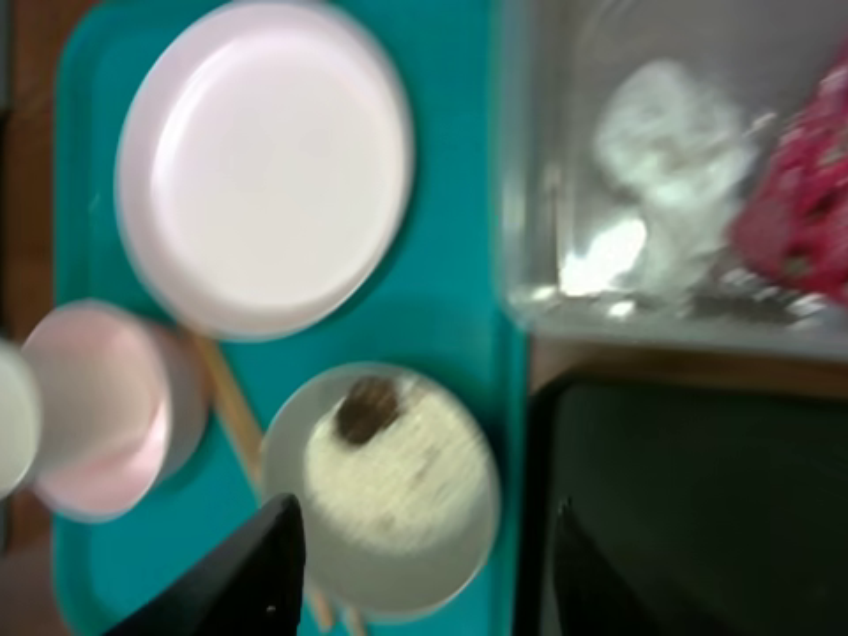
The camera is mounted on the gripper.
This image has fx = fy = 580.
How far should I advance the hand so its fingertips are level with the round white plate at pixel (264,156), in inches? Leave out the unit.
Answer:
10.7
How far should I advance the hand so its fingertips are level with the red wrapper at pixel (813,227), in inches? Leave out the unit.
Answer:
5.6
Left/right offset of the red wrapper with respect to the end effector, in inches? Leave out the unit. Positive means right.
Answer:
5.9
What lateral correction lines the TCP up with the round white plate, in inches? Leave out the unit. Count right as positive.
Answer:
-3.8
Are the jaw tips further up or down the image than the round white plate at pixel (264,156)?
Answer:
down
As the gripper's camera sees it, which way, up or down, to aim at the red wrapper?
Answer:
up
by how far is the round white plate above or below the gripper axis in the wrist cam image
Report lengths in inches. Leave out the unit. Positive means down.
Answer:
-0.7
